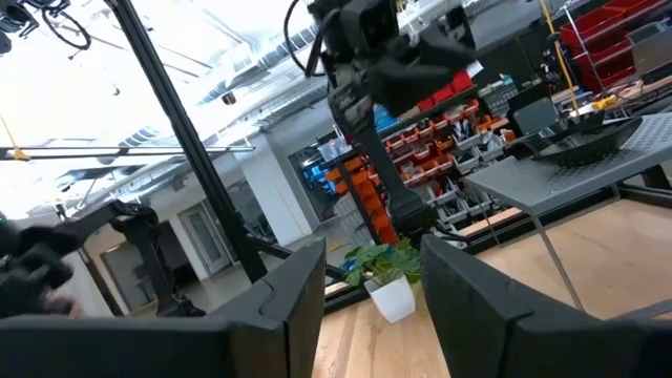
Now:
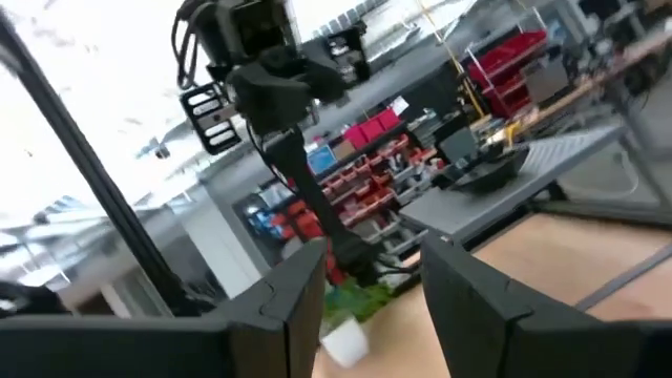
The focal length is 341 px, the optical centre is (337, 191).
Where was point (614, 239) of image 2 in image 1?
out of view
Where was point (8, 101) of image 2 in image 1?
[101, 38]
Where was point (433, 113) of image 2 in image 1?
[509, 80]
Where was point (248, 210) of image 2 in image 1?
[303, 163]
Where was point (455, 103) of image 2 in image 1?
[537, 69]
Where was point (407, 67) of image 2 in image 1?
[488, 25]
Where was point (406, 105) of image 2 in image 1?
[481, 68]
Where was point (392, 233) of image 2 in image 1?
[447, 202]
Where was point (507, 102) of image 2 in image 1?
[601, 72]
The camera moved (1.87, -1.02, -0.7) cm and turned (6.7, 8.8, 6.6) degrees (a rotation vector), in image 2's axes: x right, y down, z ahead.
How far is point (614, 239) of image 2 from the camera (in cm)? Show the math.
Same point in image 1: out of view, so can't triangulate
Depth by eye ~ 46.3 cm
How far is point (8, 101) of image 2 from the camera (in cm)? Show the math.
Same point in image 1: (101, 38)
Lens distortion: small
With the camera's turn undone = (101, 38) rotated by (-6.7, -8.8, -6.6) degrees = (11, 100)
Parallax in x = 11 - 8 = 3 px, too small to triangulate
Depth by eye ~ 274.6 cm
